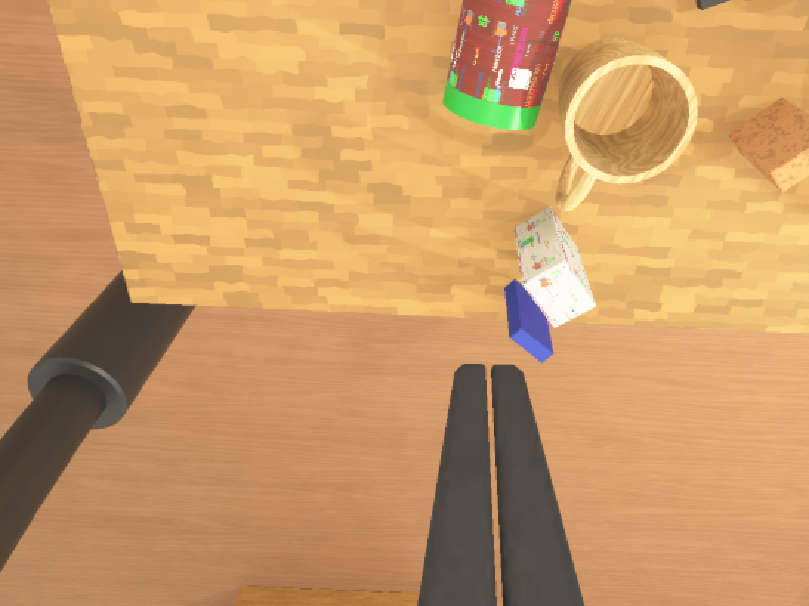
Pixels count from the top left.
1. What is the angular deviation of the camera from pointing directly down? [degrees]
34
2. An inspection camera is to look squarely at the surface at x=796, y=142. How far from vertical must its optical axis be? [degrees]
90
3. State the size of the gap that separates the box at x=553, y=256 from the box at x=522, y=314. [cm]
2.3
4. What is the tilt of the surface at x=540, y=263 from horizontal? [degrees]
89
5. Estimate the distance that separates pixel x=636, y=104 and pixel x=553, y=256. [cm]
12.6
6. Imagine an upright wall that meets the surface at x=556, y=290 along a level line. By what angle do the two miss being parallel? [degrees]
90
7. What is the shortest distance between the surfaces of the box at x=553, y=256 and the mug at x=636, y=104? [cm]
1.8
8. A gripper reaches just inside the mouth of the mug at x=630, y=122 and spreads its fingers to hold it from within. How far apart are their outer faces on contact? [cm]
7.0
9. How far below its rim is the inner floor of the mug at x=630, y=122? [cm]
7.0
